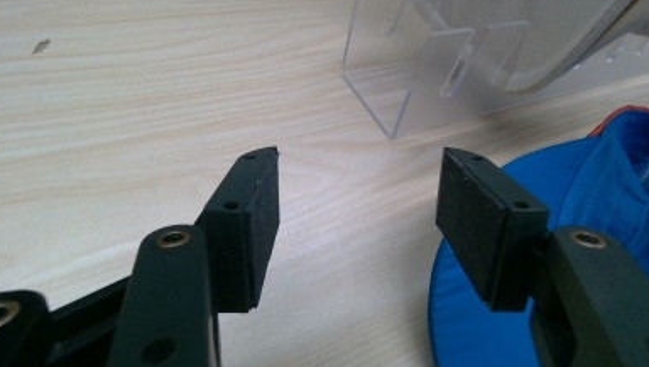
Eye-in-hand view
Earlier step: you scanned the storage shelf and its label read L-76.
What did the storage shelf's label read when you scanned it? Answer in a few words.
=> It read L-76
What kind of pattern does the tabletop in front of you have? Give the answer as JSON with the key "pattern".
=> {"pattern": "wood grain"}
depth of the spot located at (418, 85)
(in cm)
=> 18.6
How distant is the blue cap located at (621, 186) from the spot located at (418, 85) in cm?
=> 10.5
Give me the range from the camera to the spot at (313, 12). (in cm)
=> 29.5
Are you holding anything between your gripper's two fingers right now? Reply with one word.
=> No
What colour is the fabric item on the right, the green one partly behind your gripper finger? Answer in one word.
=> Blue
